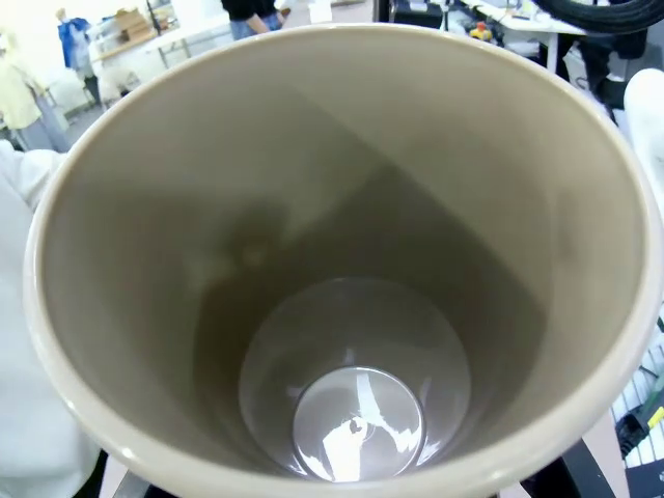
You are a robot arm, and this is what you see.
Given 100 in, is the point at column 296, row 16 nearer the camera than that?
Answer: Yes
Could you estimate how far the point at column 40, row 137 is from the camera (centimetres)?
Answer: 228.2
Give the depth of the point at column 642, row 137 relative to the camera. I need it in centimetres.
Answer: 38.9
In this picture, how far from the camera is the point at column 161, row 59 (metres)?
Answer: 2.988
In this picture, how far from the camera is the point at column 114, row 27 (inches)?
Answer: 125.1
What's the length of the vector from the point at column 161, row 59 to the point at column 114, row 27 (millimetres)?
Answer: 1093
